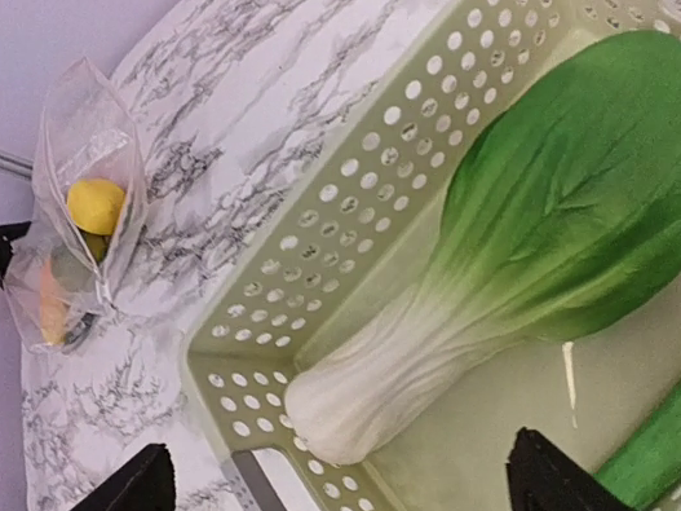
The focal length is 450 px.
Question: Quick check: how far is point (244, 117) from the green-white bok choy near (552, 233)? Round it. Spell it out.
Answer: twenty-nine centimetres

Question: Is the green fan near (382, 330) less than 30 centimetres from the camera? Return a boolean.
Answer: no green fan in this image

